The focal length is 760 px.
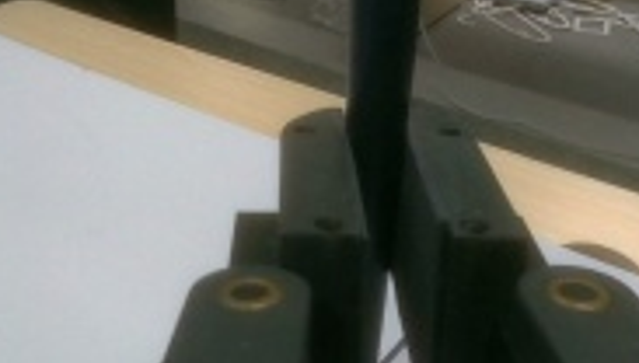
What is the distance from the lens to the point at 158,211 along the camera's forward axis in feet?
1.283

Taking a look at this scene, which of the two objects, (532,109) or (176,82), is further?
(532,109)

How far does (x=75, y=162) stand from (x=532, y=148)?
134.6 cm

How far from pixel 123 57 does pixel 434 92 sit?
1.314 meters

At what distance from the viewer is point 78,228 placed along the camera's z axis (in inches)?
14.88

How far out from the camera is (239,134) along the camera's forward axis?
0.451 m

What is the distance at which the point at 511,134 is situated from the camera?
167.8 cm

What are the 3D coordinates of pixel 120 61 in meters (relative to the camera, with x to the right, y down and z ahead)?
(-0.150, -0.091, 0.563)

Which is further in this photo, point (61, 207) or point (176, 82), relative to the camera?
point (176, 82)

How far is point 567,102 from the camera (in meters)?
1.777

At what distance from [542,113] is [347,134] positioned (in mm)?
1739

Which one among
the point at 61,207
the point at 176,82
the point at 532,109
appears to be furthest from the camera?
the point at 532,109

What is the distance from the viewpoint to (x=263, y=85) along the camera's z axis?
53.6 cm

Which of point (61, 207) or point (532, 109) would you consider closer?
point (61, 207)

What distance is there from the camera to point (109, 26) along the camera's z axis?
614 mm

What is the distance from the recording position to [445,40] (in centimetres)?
202.7

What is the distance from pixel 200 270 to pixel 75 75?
0.219m

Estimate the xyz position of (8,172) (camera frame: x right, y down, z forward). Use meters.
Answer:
(-0.171, -0.005, 0.415)

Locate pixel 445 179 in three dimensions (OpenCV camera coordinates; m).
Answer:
(0.012, 0.000, 0.074)

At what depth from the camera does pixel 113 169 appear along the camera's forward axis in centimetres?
41.8

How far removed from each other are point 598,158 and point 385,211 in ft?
5.335

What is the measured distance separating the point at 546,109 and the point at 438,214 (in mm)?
1774

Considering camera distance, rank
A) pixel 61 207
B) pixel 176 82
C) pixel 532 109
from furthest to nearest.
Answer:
pixel 532 109
pixel 176 82
pixel 61 207
